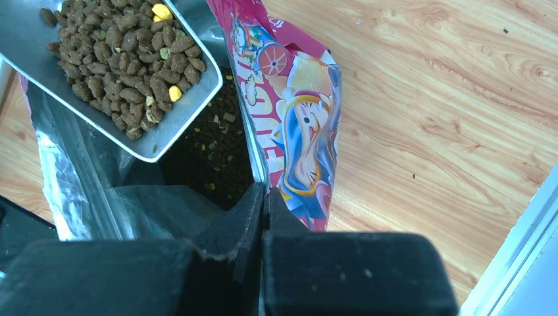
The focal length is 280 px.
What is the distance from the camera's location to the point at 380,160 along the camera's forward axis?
41.3 centimetres

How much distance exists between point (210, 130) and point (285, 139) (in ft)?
0.782

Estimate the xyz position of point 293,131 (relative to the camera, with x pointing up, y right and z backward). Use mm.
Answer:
(14, 10, -162)

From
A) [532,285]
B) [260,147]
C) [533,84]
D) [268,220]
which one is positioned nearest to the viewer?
[268,220]

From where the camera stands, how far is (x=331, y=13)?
1.321 feet

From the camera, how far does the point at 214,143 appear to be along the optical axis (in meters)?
0.377

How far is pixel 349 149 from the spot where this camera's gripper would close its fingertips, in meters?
0.293

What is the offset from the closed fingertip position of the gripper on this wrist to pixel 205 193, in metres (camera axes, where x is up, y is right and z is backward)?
(-0.032, -0.089, -0.231)

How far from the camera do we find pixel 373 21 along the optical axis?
397mm

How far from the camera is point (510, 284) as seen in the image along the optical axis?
16.43 inches

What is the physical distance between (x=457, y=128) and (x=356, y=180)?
0.159 metres

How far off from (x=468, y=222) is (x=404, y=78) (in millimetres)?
229

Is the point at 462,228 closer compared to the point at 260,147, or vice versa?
the point at 260,147

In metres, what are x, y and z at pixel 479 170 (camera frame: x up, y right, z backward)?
(-0.021, 0.290, -0.399)

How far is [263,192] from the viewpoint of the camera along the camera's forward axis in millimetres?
132

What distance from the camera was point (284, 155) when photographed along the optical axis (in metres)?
0.153

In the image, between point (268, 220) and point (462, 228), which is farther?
point (462, 228)

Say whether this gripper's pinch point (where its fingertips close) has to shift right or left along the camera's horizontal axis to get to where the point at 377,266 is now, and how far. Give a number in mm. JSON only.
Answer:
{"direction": "right", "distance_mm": 17}

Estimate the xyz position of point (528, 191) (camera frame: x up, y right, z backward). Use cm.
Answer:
(-4.9, 35.6, -39.4)

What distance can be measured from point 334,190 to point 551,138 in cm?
30.4

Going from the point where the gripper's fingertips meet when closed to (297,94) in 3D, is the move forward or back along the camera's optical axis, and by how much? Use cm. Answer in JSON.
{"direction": "forward", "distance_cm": 2.5}

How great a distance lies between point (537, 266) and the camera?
419 millimetres

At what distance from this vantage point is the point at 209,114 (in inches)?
14.65

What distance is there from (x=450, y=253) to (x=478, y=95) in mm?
231

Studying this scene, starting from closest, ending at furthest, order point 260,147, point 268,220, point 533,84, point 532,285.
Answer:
point 268,220
point 260,147
point 533,84
point 532,285

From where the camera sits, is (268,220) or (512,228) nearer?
(268,220)
